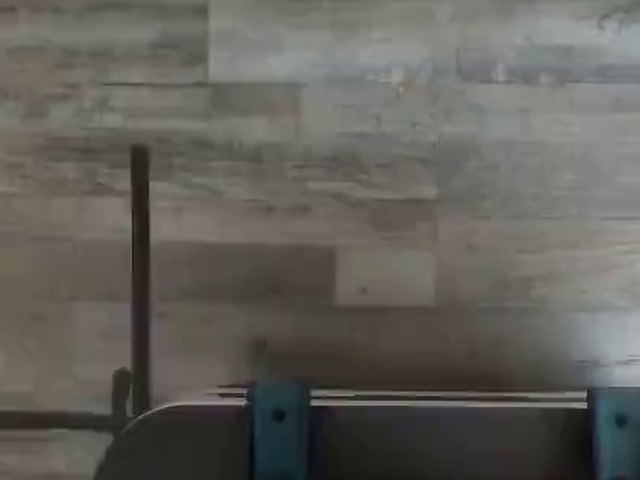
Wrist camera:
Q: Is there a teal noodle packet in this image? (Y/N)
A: N
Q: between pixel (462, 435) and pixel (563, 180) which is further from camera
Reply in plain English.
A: Between pixel (462, 435) and pixel (563, 180), the more distant from the lens is pixel (563, 180).
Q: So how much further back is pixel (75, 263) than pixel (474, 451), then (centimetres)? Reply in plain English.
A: The offset in depth of pixel (75, 263) relative to pixel (474, 451) is 36.0 centimeters.
